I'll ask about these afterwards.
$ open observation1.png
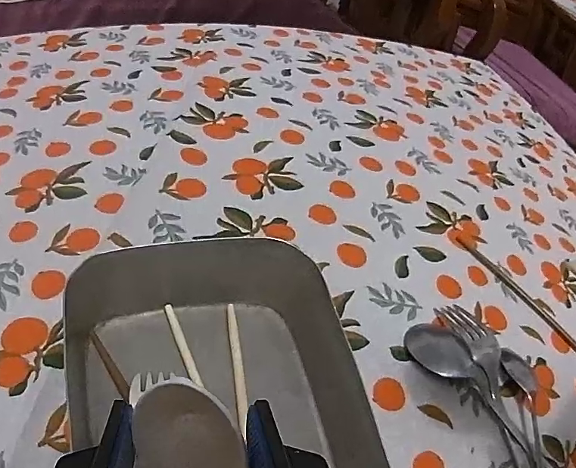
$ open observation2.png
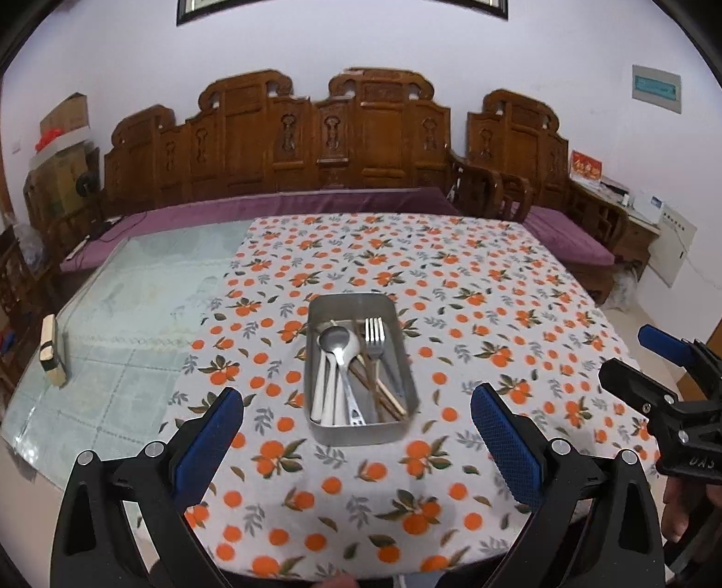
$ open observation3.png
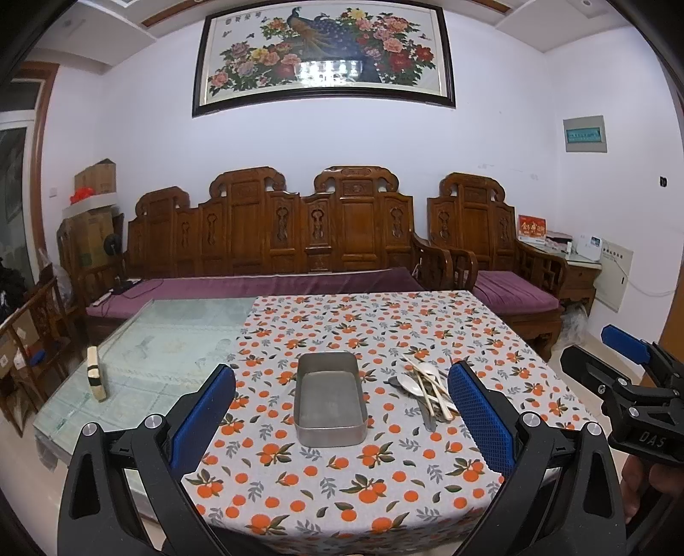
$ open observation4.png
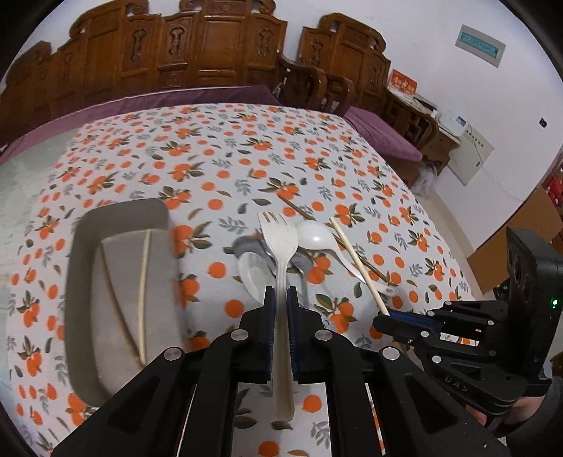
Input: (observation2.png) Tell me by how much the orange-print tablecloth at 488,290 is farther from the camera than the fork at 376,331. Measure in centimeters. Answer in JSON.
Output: {"value_cm": 12.3}
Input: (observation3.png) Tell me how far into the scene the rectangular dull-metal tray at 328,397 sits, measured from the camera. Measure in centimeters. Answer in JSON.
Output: {"value_cm": 49.8}
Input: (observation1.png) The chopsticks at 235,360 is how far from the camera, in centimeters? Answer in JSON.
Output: {"value_cm": 23.8}
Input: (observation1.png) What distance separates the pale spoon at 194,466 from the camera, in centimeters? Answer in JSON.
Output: {"value_cm": 11.9}
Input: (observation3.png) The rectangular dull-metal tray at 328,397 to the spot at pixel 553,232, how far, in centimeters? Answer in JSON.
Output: {"value_cm": 214.2}
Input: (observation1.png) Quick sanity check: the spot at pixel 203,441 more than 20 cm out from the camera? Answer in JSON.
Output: {"value": false}
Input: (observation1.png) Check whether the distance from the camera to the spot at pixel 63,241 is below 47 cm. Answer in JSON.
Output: {"value": true}
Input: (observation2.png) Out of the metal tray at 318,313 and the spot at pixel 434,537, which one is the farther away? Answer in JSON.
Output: {"value": "metal tray at 318,313"}
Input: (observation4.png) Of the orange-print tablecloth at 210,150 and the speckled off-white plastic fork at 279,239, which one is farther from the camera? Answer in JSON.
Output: {"value": "orange-print tablecloth"}
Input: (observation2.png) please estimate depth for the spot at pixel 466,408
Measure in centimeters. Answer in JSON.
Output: {"value_cm": 32.9}
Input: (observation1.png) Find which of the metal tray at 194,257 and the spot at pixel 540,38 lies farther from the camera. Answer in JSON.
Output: {"value": "spot at pixel 540,38"}
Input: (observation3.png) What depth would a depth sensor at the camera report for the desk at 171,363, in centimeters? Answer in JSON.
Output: {"value_cm": 58.0}
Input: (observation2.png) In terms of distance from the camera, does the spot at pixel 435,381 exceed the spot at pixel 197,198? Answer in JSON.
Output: {"value": false}
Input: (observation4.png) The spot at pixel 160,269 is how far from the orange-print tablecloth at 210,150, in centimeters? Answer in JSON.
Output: {"value_cm": 25.1}
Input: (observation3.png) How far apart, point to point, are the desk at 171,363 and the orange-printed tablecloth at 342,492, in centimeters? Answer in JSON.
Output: {"value_cm": 54.5}
